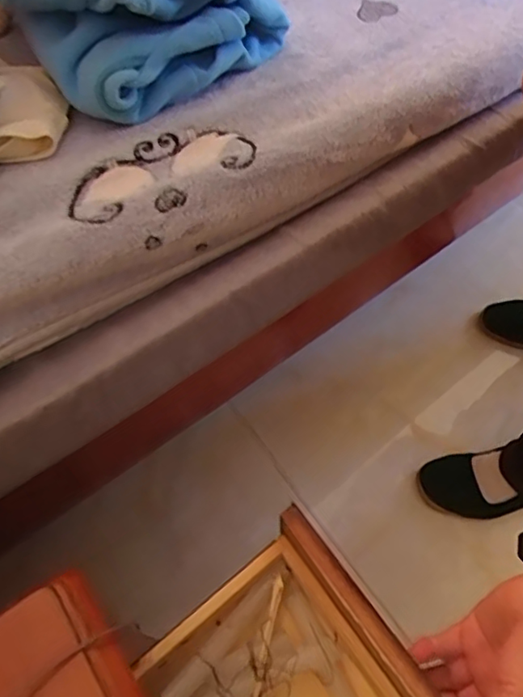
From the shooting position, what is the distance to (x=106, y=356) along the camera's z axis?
0.460 m

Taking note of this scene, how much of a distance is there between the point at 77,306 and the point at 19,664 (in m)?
0.228

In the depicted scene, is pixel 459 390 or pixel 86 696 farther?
pixel 459 390

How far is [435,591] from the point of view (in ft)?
2.791

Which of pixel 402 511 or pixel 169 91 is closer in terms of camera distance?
pixel 169 91

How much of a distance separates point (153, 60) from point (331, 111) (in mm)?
173

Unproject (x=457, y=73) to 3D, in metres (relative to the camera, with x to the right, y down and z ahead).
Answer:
(0.217, -0.304, 0.546)

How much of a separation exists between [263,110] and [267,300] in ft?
0.624

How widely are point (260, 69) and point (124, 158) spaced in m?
0.190

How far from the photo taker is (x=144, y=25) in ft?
1.601

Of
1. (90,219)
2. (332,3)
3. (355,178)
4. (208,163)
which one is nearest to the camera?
(90,219)

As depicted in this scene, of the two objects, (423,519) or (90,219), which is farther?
(423,519)

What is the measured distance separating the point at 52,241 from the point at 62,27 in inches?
8.64

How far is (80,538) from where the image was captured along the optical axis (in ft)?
2.771

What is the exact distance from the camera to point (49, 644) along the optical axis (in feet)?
1.210

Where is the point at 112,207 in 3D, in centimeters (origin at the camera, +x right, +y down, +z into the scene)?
(-11.9, -11.5, 44.4)

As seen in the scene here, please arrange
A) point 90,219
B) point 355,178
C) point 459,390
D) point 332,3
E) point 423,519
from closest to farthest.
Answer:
1. point 90,219
2. point 355,178
3. point 332,3
4. point 423,519
5. point 459,390

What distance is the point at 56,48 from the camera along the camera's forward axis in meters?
0.484

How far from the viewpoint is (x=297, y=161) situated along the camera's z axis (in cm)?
48.5

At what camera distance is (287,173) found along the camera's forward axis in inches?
19.07

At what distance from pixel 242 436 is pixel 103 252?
0.543 m

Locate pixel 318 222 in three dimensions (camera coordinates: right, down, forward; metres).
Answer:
(0.056, -0.124, 0.522)

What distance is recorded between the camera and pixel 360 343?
998mm
